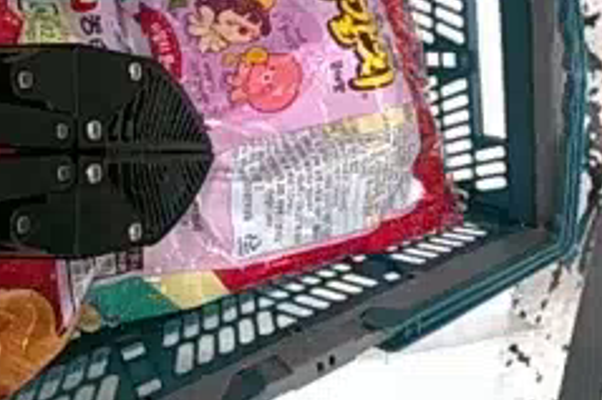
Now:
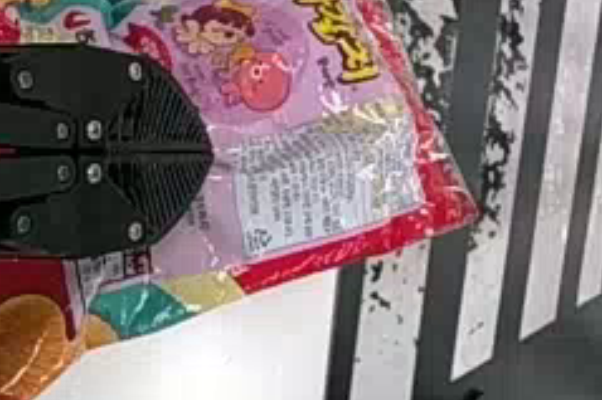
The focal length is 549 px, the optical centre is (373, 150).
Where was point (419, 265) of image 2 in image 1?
[565, 320]
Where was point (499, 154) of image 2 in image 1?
out of view
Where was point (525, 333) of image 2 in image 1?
out of view
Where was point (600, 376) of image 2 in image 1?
out of view
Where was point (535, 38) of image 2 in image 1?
out of view
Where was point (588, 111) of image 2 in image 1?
out of view
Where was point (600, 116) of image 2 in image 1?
out of view
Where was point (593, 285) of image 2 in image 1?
out of view
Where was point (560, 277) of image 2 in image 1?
out of view
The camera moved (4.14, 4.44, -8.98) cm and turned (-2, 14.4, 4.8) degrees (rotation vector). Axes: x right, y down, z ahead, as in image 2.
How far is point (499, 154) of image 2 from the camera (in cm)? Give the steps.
Same point in image 1: out of view, so can't triangulate
Depth by eye: about 259.4 cm
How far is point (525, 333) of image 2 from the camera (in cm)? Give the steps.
Same point in image 1: out of view, so can't triangulate
Depth by eye: about 315.2 cm
